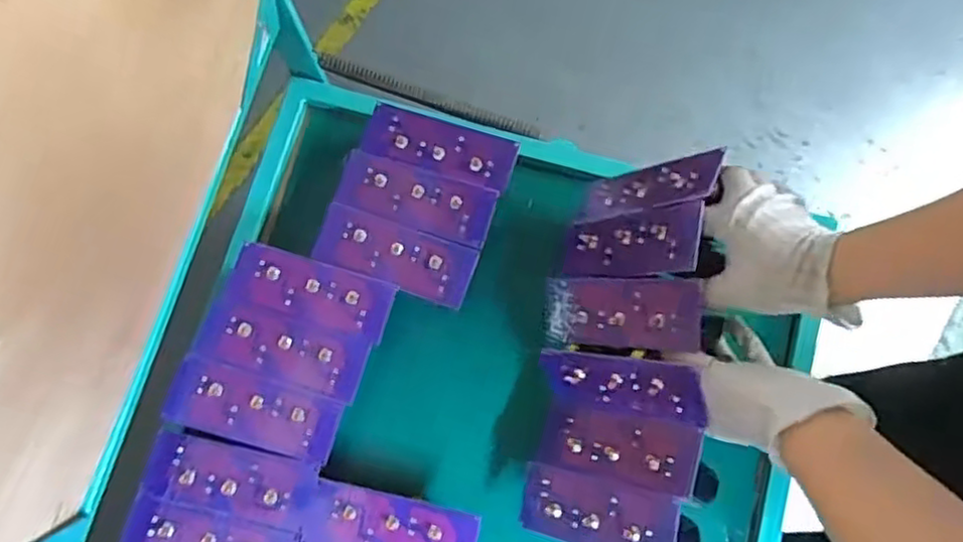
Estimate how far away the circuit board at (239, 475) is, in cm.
56.7
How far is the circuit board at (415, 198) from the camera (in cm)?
61.5
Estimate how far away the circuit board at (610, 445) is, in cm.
54.9
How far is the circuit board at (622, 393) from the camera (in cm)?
54.3
